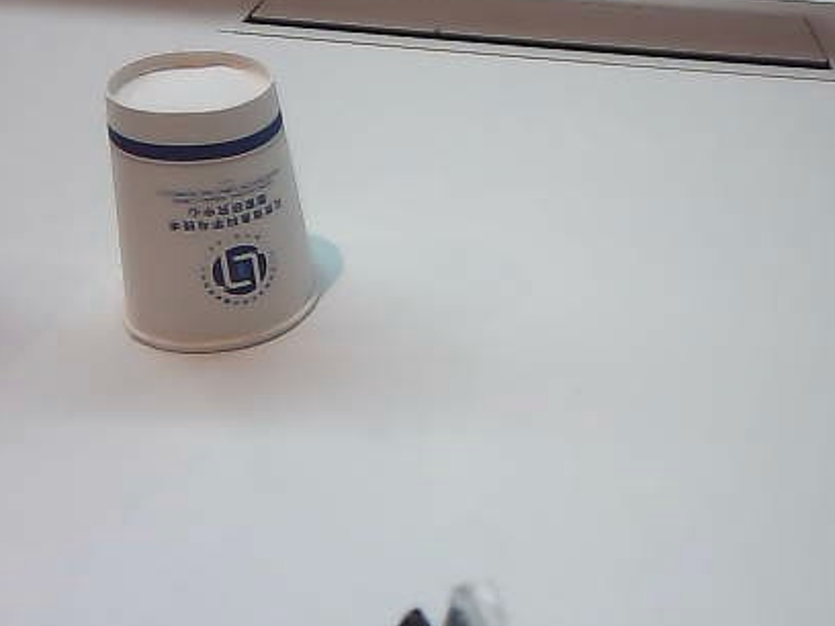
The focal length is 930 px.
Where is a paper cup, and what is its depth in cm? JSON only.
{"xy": [213, 232], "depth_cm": 30.7}
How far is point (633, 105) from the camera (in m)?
0.524
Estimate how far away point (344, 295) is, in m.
0.360
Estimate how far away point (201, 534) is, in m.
0.262
